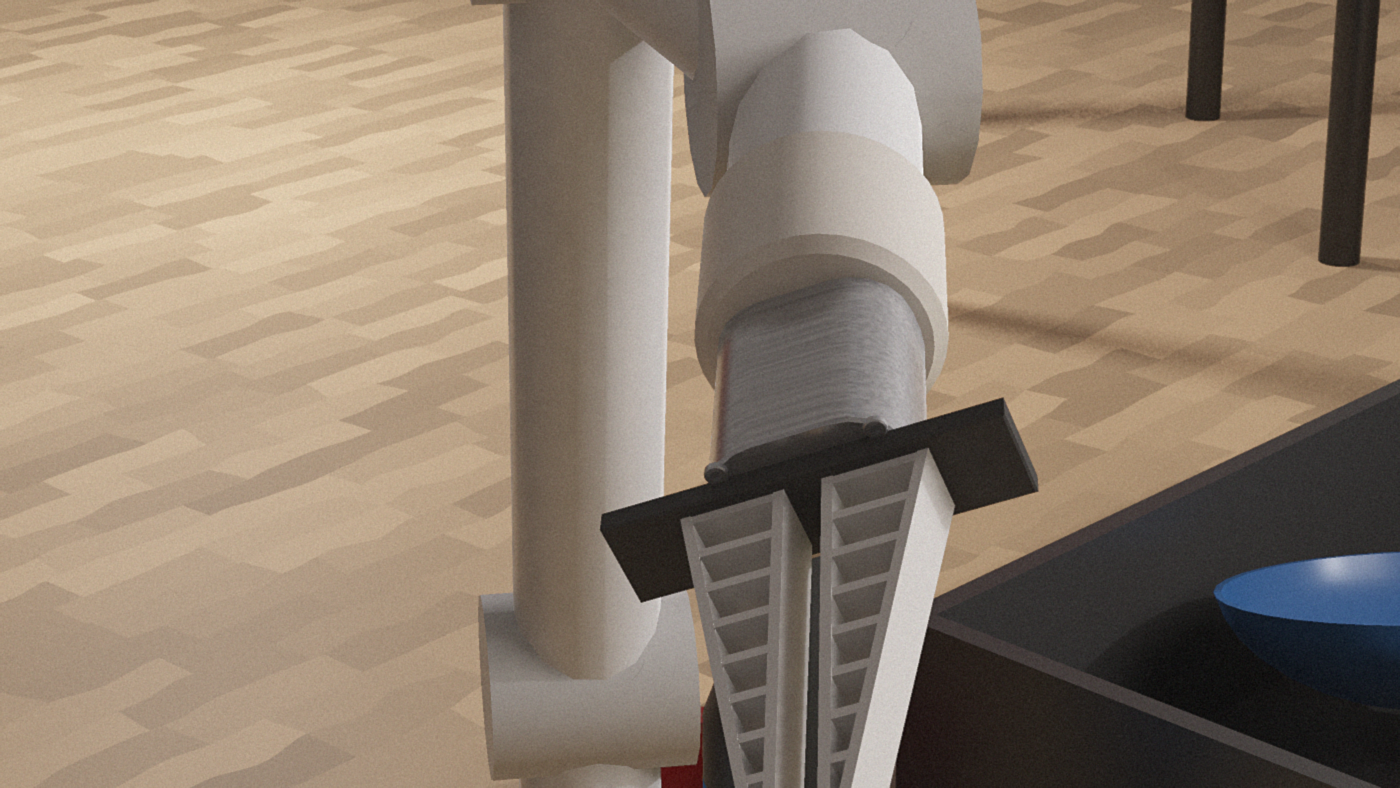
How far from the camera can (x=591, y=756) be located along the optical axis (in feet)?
2.769

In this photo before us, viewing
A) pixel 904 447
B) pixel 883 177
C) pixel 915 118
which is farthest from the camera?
pixel 915 118

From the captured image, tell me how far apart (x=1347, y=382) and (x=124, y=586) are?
727 millimetres

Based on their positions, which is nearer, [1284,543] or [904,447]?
[904,447]

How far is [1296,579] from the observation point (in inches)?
45.44

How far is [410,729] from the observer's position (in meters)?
1.206

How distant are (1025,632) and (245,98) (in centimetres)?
134.3

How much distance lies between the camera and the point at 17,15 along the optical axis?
2.580 metres

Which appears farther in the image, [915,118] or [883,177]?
[915,118]

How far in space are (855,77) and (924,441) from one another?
0.438 feet

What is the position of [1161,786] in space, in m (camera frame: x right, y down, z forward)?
(0.164, 0.140, 0.959)

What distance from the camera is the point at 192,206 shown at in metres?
1.975

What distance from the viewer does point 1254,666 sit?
121.6 cm

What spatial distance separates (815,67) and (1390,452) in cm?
69.9

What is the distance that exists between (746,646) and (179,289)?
1.334 m

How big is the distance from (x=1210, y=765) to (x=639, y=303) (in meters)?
0.308

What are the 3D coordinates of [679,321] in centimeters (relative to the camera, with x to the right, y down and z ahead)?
(-1.3, -4.6, 172.2)

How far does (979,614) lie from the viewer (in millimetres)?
1053

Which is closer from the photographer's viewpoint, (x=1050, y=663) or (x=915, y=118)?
(x=915, y=118)

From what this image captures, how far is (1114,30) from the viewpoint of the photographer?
2.468 metres

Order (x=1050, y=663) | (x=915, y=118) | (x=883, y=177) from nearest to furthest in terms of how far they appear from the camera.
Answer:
1. (x=883, y=177)
2. (x=915, y=118)
3. (x=1050, y=663)

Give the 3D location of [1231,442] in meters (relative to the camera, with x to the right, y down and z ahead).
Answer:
(0.299, 0.027, 1.517)

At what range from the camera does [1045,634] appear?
109.0 cm
